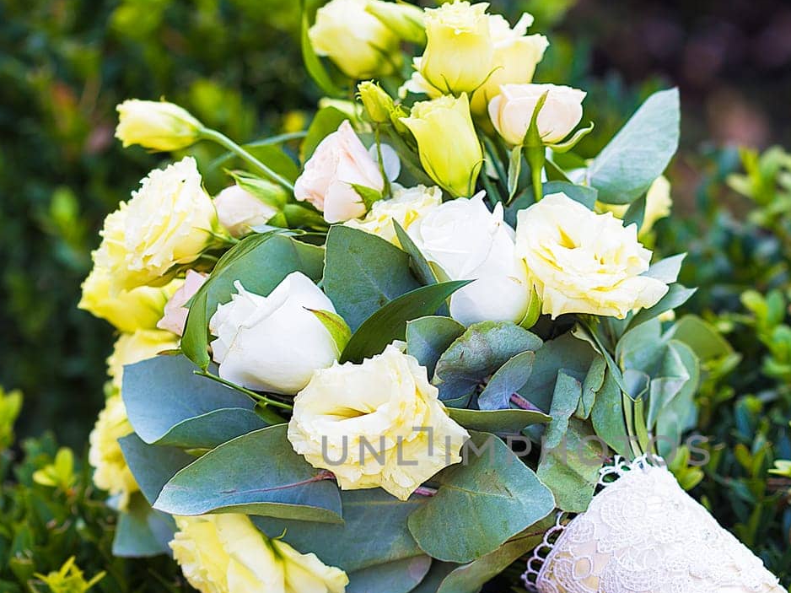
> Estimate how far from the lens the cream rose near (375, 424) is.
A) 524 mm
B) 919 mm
A) 524 mm
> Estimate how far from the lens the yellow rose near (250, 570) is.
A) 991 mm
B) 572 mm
B) 572 mm
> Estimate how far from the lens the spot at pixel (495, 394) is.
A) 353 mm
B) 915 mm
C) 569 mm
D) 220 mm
C) 569 mm
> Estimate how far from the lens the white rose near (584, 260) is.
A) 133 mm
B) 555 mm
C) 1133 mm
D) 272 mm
B) 555 mm
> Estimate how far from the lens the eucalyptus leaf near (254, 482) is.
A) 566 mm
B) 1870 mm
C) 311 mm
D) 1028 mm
A) 566 mm
